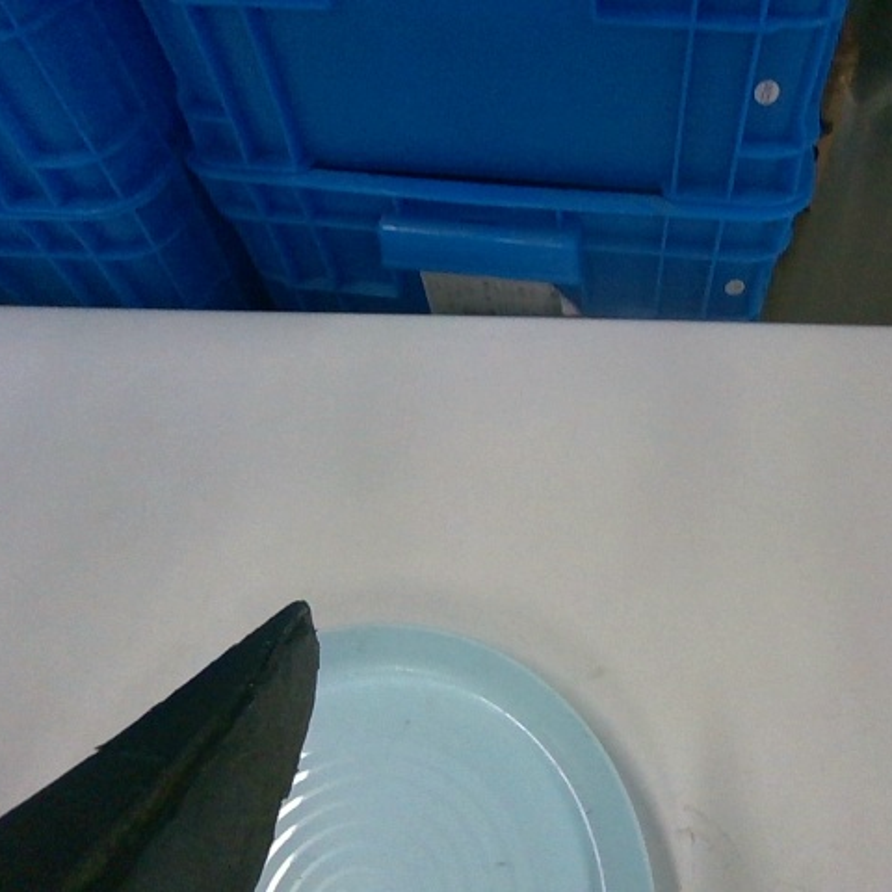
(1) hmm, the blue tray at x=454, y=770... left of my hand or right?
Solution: left
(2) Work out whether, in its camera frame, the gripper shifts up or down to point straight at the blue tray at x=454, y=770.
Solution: down
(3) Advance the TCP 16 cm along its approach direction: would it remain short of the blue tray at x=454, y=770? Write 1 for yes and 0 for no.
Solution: 0
